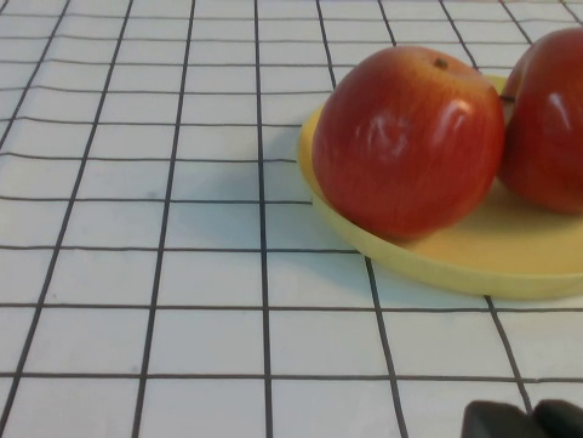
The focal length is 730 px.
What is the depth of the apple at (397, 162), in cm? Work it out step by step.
Physical size ≈ 8.0 cm
Edge pixels: (365, 229), (450, 57)
Size in pixels = √((450 − 365)² + (229 − 57)²) = 192 px
Depth = focal length × physical size ÷ size in pixels = 730 × 8.0 ÷ 192 = 30.4 cm
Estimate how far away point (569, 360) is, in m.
0.293
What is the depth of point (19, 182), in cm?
38.8
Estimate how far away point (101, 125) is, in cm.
43.2
